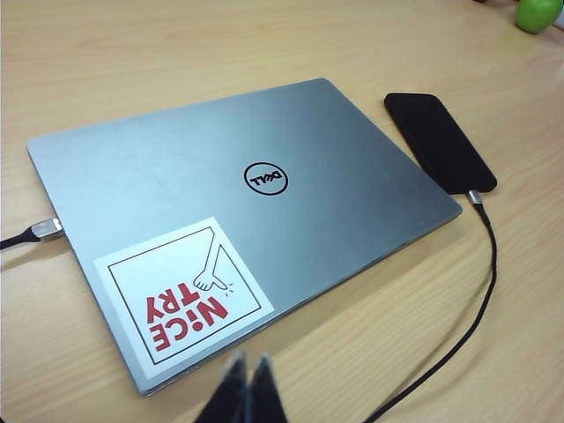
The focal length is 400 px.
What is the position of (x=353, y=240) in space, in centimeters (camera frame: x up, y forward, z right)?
(-2.3, 33.6, 5.4)

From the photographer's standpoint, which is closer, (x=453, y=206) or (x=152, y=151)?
(x=152, y=151)

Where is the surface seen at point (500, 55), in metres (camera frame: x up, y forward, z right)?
(0.276, 0.705, 0.369)

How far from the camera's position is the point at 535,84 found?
0.662 m

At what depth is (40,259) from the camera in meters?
0.285

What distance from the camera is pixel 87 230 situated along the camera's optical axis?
284 millimetres

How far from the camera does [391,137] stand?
476 millimetres

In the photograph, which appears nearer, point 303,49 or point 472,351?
point 472,351

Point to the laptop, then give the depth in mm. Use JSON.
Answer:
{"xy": [255, 211], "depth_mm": 330}

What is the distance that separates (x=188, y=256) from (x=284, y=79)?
300 millimetres

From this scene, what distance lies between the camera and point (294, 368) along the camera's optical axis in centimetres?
27.6

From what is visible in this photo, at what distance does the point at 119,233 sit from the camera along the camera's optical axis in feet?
0.946

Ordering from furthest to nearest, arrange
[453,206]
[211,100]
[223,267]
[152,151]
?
[211,100], [453,206], [152,151], [223,267]

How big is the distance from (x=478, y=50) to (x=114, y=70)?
1.936 ft

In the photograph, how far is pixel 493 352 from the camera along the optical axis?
31.9 centimetres

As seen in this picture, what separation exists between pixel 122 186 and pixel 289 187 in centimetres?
13.7

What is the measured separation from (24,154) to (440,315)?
14.70 inches

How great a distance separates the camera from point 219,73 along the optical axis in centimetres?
47.9
